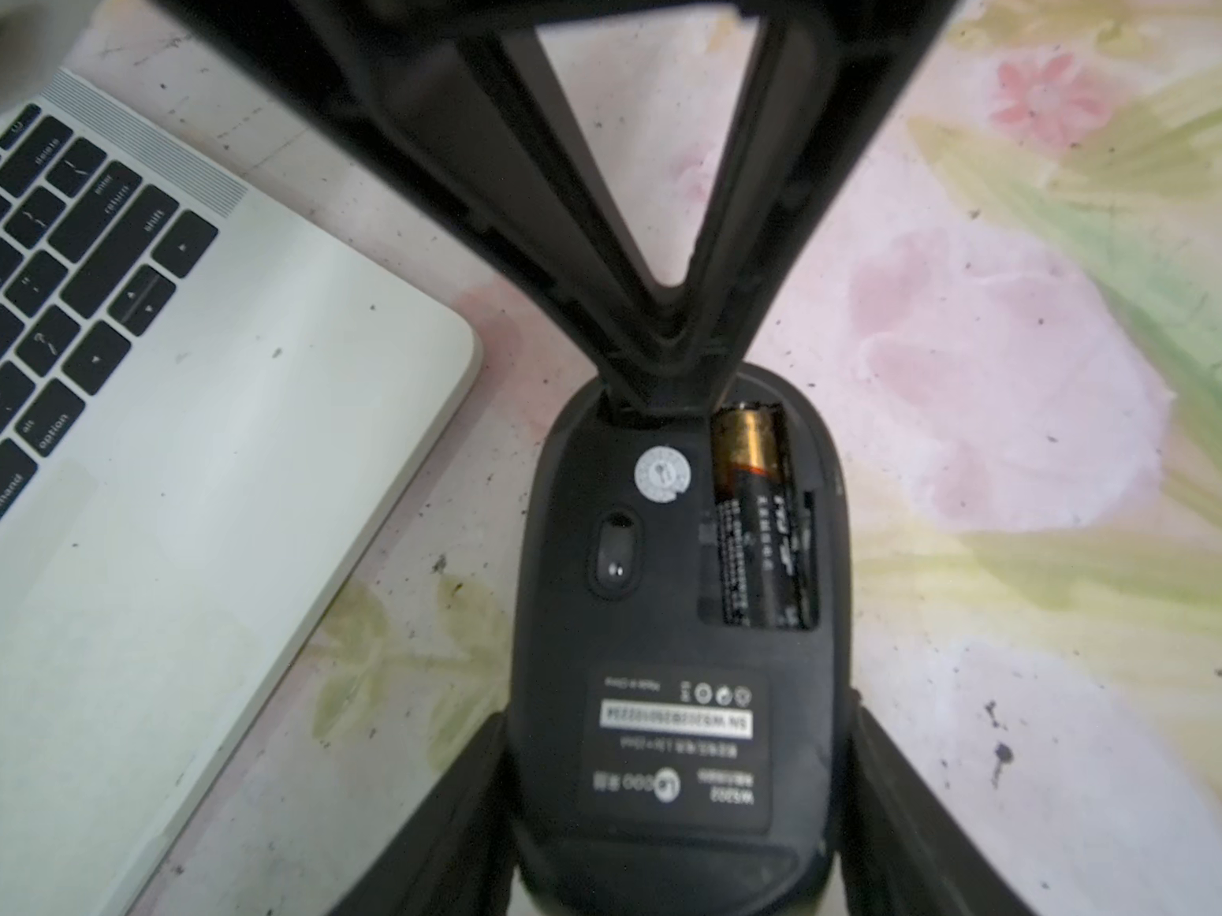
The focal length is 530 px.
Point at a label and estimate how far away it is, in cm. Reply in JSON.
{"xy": [676, 725], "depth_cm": 8.0}
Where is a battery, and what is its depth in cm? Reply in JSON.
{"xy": [750, 449], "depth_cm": 9.7}
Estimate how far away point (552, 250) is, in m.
0.068
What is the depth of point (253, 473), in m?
0.133
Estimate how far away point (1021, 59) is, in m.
0.144
